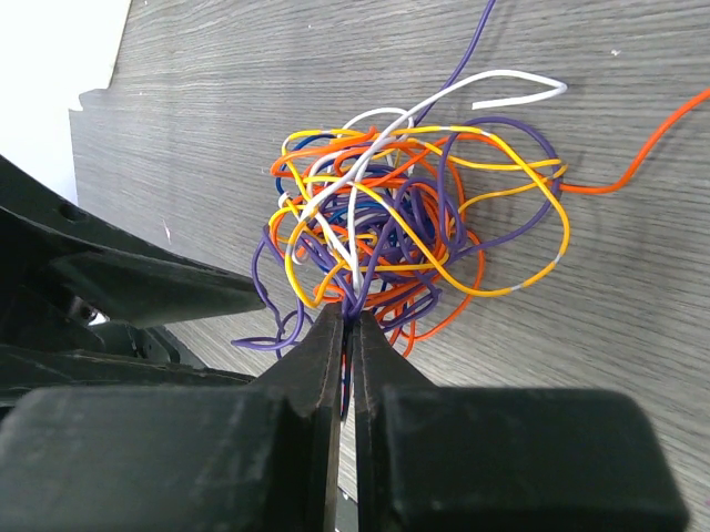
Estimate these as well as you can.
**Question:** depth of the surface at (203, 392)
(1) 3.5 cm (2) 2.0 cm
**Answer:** (1)

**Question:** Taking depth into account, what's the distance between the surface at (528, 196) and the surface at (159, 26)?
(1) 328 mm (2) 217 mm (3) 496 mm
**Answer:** (1)

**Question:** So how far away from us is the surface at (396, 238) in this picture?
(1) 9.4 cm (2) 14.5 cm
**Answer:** (2)

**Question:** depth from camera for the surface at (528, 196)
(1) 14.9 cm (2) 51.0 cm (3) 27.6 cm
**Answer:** (1)

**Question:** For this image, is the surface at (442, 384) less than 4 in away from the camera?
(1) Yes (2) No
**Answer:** (2)

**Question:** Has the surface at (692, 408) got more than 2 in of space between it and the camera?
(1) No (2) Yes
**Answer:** (2)

